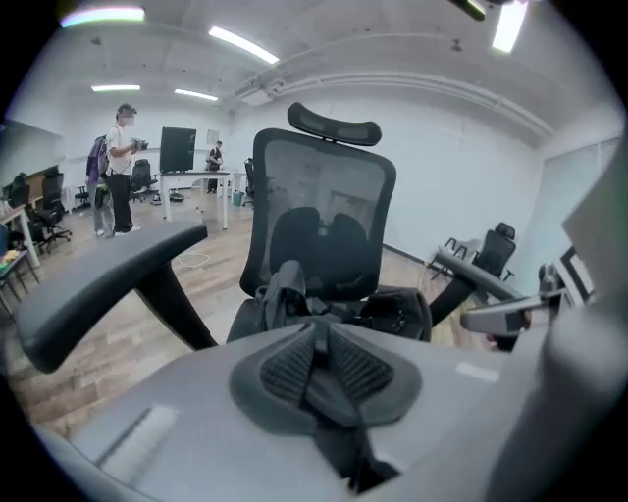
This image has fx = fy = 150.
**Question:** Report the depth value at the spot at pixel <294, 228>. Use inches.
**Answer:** 17.3 in.

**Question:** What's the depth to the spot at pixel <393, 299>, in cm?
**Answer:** 25.8 cm.

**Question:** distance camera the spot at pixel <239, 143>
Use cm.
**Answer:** 404.9 cm.

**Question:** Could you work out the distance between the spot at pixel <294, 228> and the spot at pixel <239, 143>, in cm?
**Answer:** 564.9 cm.

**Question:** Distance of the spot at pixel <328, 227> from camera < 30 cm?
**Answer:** No.

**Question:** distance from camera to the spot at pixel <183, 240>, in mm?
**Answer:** 149 mm.

